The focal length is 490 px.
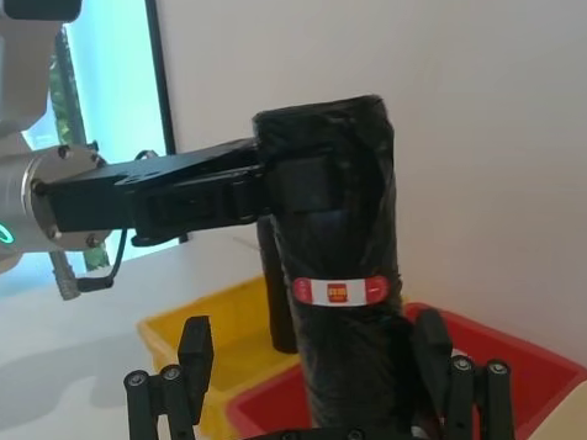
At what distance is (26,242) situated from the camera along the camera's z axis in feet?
0.828

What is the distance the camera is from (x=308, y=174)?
0.574 ft

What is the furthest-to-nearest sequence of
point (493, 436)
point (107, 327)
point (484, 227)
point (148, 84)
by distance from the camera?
point (148, 84)
point (107, 327)
point (484, 227)
point (493, 436)

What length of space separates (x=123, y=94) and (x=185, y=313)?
36.85 inches

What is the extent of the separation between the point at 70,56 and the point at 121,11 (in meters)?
0.551

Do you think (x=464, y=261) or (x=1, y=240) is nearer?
(x=1, y=240)

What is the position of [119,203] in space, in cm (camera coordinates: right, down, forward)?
(-7.8, -0.7, 21.6)

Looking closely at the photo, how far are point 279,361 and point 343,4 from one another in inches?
17.17

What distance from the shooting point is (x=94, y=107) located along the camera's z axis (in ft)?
5.067

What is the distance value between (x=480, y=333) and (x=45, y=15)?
420mm

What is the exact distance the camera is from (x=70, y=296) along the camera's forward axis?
28.3 centimetres

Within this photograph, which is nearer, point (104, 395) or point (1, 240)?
point (1, 240)

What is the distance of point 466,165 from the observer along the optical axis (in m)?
0.516

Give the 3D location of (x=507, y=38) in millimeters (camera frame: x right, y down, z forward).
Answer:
(200, -170, 453)

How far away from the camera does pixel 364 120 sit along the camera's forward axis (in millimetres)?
169

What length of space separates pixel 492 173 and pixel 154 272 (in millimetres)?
554

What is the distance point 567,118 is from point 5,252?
1.467ft

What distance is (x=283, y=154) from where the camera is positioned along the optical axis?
17.9 centimetres

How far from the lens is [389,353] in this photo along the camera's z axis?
0.193 metres

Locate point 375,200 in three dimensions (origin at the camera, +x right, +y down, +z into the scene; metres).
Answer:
(0.029, -0.007, 0.176)

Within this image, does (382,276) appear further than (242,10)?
No

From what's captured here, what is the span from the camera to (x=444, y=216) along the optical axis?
553 mm

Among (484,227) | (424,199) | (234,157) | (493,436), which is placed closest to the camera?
(493,436)
